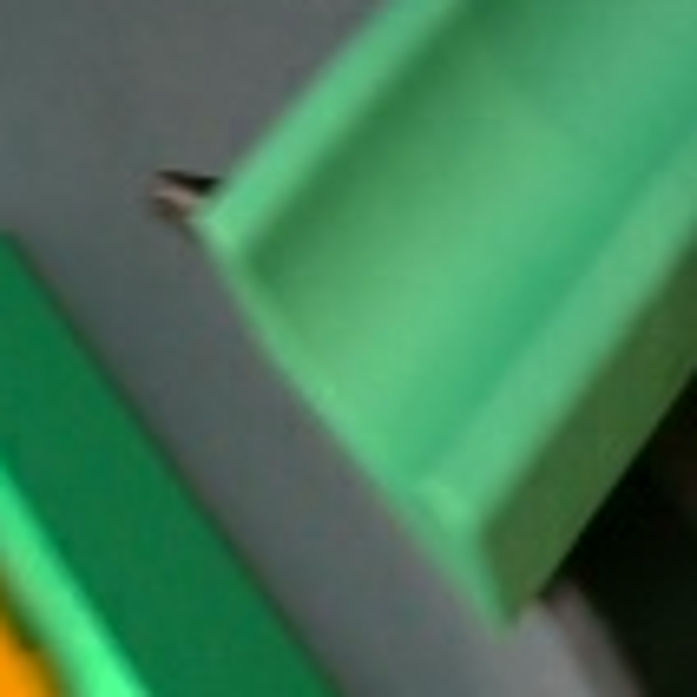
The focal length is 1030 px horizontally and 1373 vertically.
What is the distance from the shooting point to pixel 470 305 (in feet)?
0.522

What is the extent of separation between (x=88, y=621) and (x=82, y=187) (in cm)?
11.7

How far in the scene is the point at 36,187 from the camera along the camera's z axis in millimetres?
340

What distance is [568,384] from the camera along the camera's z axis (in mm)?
132

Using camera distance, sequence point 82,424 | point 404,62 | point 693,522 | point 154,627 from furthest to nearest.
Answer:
point 82,424, point 154,627, point 693,522, point 404,62

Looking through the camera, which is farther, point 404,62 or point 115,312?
point 115,312

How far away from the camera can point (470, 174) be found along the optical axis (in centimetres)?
16.5

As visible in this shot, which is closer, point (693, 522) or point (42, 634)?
point (693, 522)

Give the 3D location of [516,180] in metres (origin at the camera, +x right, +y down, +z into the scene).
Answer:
(0.027, -0.020, 0.165)

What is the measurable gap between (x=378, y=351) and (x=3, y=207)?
227 mm

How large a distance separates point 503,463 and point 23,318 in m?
0.225

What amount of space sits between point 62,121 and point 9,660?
0.452ft

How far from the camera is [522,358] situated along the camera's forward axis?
0.133 meters

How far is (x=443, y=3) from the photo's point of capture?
0.160 metres

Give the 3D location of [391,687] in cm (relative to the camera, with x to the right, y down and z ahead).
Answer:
(1.1, 6.2, 25.4)

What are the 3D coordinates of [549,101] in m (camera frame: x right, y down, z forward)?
(0.033, -0.031, 0.168)

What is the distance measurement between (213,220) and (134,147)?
0.163 meters

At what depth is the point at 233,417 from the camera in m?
0.286

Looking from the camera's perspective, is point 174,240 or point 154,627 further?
point 174,240

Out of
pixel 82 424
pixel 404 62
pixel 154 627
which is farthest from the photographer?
pixel 82 424

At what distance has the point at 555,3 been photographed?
0.169 m

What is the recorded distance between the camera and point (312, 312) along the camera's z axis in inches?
6.29
